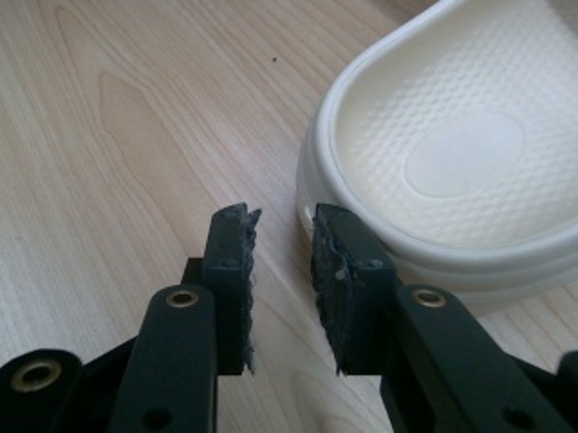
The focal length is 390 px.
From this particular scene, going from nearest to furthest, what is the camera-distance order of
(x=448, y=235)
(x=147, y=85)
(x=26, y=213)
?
(x=448, y=235) → (x=26, y=213) → (x=147, y=85)

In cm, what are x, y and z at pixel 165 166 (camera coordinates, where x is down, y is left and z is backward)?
(-2.1, 5.2, -15.9)

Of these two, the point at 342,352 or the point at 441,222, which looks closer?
the point at 342,352

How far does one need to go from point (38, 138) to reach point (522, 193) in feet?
0.632

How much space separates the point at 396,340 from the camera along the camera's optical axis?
7.3 cm

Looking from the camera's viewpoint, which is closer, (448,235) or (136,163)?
(448,235)

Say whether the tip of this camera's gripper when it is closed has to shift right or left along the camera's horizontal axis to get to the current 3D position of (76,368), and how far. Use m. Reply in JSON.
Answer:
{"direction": "left", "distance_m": 0.029}

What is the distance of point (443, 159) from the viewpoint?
0.497 feet

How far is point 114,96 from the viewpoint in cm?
17.4

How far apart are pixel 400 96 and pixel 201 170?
0.084 metres

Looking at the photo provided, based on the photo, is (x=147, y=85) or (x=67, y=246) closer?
(x=67, y=246)

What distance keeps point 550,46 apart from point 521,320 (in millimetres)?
114

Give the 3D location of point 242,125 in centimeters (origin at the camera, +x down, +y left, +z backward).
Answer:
(-3.9, 2.0, -16.7)

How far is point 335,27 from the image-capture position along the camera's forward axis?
0.190m

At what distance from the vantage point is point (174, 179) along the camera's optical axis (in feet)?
0.515

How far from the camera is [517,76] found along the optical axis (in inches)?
6.58

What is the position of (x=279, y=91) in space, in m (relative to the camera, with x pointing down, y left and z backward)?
(-0.056, 0.005, -0.175)

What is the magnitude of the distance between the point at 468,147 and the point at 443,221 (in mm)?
38

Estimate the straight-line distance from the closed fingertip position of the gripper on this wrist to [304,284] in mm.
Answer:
34

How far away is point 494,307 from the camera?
0.133m

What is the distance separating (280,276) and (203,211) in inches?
1.56

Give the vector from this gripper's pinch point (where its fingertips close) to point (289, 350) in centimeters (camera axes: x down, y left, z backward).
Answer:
(3.8, -0.3, -1.9)

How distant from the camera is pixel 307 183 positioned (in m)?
0.124

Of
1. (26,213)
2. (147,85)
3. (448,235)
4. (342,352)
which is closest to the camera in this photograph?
(342,352)

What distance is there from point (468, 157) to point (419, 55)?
1.70 inches

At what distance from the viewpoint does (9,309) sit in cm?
13.5

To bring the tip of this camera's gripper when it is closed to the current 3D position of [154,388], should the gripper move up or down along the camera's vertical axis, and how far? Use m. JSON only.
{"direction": "down", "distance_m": 0.016}
